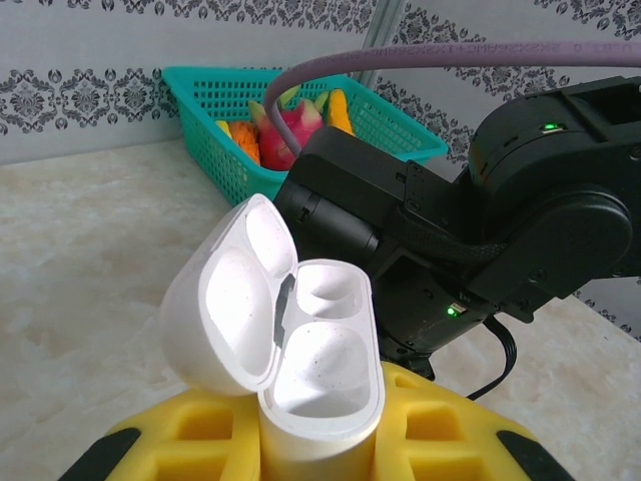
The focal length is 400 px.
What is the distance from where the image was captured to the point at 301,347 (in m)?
0.075

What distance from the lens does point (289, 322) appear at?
80mm

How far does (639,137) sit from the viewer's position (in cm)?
12.4

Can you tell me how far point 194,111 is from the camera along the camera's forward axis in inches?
17.43

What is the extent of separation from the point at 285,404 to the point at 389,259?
0.122m

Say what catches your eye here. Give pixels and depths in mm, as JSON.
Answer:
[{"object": "case", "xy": [323, 372], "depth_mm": 72}]

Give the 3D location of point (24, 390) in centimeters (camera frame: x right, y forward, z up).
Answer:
(-20.8, 28.0, -10.5)

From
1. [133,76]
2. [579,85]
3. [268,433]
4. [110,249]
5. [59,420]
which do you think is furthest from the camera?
[133,76]

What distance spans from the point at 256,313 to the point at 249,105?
507mm

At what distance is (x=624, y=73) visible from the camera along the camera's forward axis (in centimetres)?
52.9

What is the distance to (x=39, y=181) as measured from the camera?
440 mm

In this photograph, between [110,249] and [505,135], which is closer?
[505,135]

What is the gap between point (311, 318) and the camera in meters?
0.081

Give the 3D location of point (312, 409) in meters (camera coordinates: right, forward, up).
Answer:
(0.000, 0.067, -0.028)

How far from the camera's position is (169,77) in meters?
0.486

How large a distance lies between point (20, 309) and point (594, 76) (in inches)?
29.23

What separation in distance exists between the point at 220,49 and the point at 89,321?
1.334ft

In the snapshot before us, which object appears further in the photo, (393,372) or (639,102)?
(639,102)
